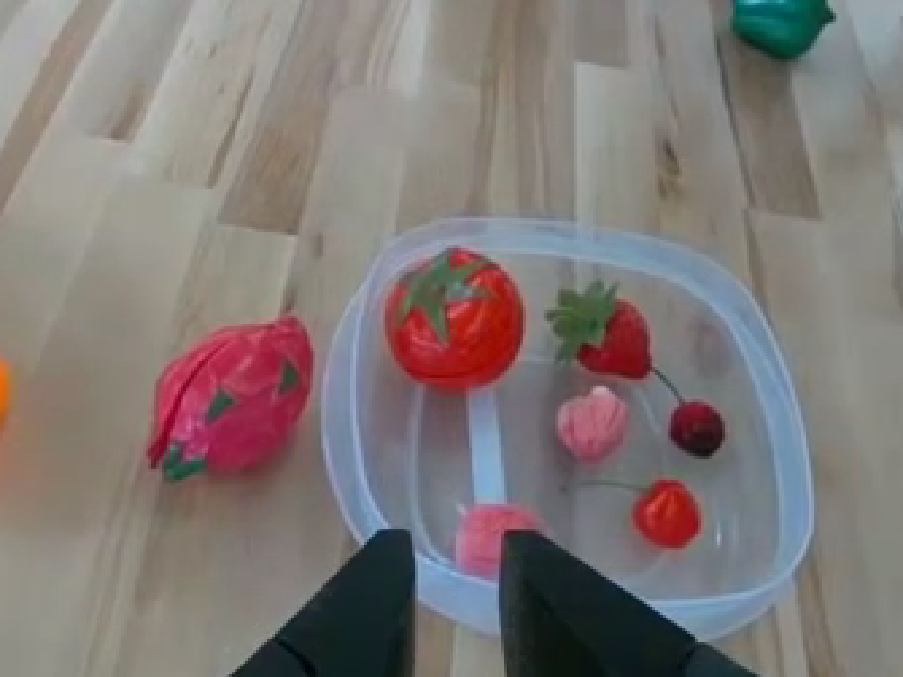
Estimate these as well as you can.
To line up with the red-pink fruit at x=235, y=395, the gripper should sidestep left.
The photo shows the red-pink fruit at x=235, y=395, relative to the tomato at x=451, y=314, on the left.
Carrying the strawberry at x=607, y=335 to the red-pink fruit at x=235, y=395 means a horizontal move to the left in the frame.
